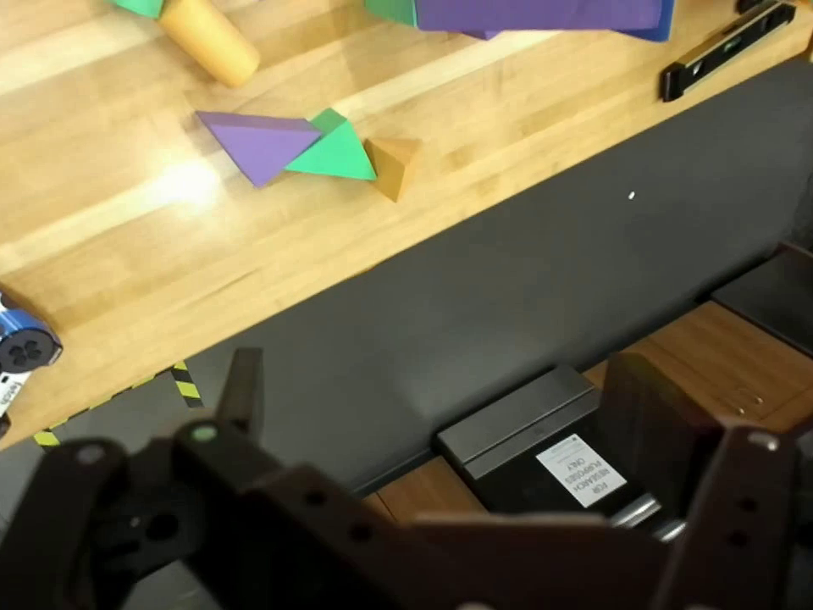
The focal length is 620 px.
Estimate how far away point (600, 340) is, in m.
2.822
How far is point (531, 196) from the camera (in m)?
2.089
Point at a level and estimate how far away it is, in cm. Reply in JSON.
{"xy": [727, 51], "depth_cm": 75.4}
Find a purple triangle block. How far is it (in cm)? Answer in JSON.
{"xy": [262, 144], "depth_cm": 51.7}
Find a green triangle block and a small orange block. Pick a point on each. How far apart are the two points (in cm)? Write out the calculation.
Green triangle block: at (336, 151), depth: about 55.0 cm
Small orange block: at (393, 163), depth: about 56.5 cm
Gap across the image: about 5.3 cm
Depth gap = 56.5 - 55.0 = 1.5 cm
Total distance = sqrt(gap across the image^2 + depth gap^2) = sqrt(5.3^2 + 1.5^2) = 5.5 cm
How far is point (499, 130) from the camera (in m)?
0.674
